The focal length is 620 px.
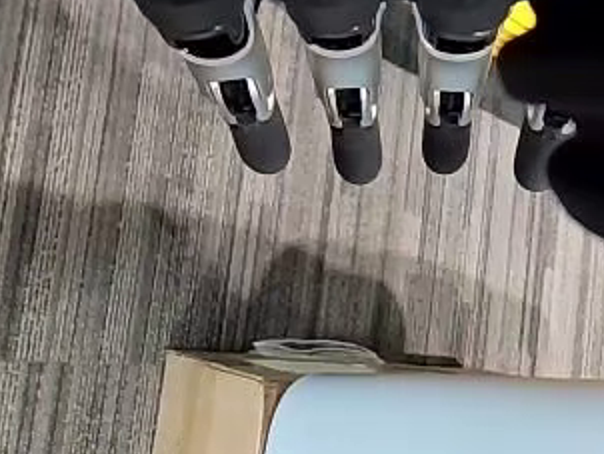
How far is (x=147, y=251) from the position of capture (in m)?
0.538

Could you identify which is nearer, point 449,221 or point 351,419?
point 351,419

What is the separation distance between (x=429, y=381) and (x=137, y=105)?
1.207 ft

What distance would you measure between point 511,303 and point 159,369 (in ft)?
1.566

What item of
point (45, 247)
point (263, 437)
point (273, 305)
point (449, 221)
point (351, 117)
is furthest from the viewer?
point (449, 221)

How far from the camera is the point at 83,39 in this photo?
21.20 inches

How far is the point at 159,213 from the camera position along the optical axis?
1.793 ft

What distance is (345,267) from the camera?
0.645m

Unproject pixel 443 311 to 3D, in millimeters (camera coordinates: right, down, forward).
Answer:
(169, 101, 723)

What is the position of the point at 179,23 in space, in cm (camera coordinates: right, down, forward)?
(-2.2, -3.7, 12.4)

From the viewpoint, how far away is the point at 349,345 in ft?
2.042

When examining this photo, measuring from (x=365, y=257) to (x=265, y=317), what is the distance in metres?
0.136

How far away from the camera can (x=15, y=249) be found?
0.496m

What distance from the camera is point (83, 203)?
0.520 meters

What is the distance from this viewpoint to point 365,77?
0.158 meters

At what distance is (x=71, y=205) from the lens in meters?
0.516

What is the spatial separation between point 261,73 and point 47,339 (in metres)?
0.401

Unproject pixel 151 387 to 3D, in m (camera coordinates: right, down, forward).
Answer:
(-0.126, 0.136, 0.529)

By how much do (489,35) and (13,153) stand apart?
44.8 cm

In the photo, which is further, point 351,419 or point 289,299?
point 289,299

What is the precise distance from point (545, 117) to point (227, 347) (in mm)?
462

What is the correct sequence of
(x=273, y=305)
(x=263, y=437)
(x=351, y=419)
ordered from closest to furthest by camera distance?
1. (x=351, y=419)
2. (x=263, y=437)
3. (x=273, y=305)

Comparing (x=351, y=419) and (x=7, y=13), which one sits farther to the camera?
(x=7, y=13)
